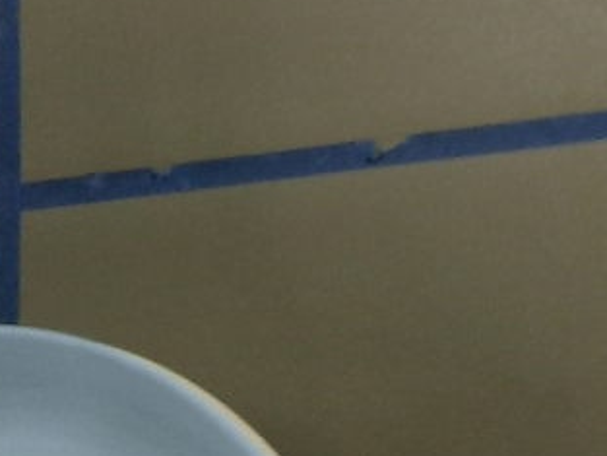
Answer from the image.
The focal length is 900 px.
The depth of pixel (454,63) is 30 cm.
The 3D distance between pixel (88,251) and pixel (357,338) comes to 10 cm.
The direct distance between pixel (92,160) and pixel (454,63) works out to 13 cm.
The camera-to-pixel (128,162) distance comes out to 31 cm.
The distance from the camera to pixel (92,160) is 31 cm.
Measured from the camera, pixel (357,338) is 29 cm away.
